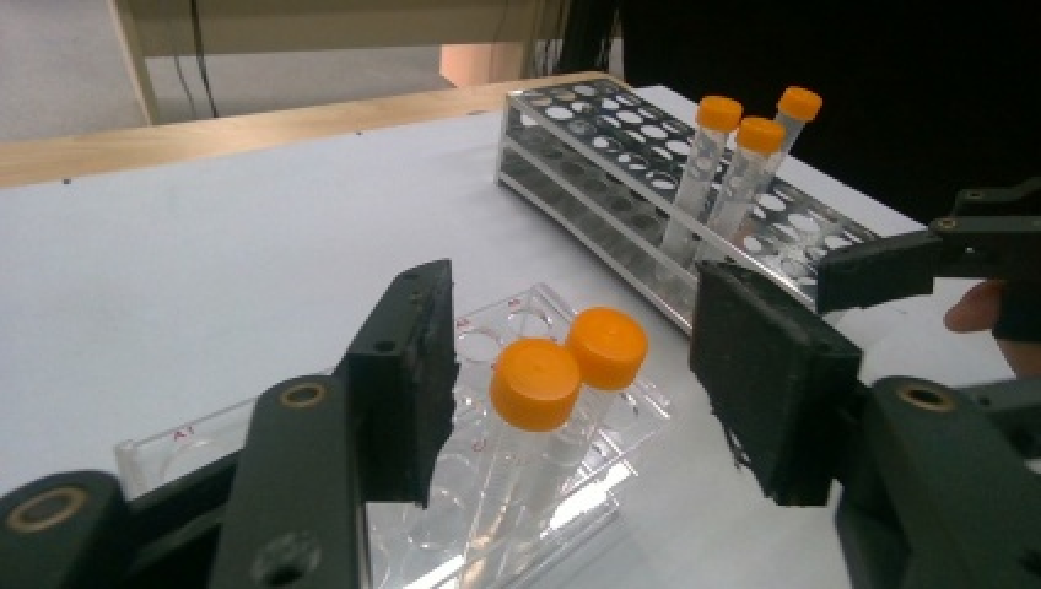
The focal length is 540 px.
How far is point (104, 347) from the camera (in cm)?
25.3
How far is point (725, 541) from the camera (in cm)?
23.2
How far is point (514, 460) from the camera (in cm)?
13.5
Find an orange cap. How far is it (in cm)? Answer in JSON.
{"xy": [536, 379], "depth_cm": 12.4}
